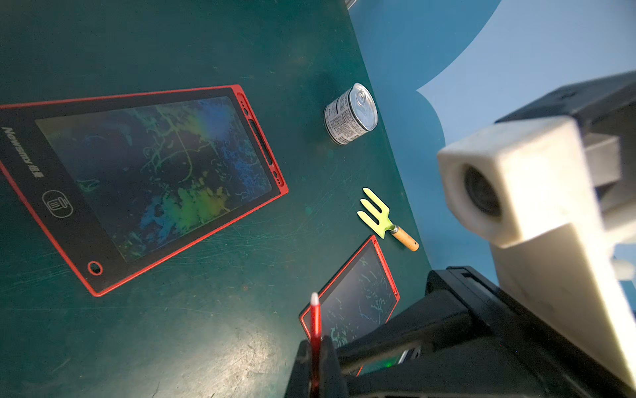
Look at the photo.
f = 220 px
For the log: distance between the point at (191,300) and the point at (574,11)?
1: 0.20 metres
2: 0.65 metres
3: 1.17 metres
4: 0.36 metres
2
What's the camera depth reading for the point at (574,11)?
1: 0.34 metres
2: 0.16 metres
1
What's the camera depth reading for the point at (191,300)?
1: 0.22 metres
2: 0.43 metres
1
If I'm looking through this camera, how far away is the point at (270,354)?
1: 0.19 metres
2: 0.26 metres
2
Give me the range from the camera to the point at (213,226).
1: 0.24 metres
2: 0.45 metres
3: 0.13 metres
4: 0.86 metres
1
